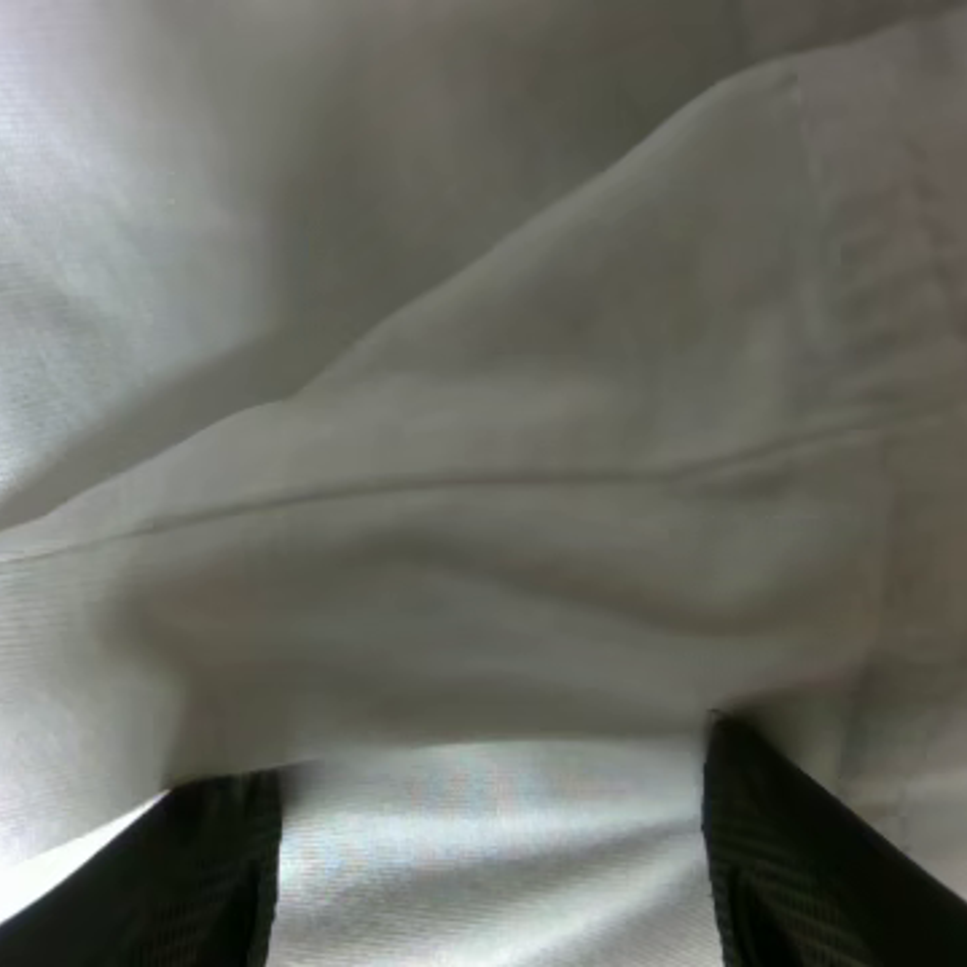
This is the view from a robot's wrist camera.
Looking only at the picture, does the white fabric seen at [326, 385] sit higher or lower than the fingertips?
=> higher
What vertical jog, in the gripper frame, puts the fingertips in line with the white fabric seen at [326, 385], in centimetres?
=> 4.5 centimetres up
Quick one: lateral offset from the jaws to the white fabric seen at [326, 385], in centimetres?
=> 1.5 centimetres to the left
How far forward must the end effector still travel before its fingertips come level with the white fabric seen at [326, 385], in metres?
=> 0.005 metres
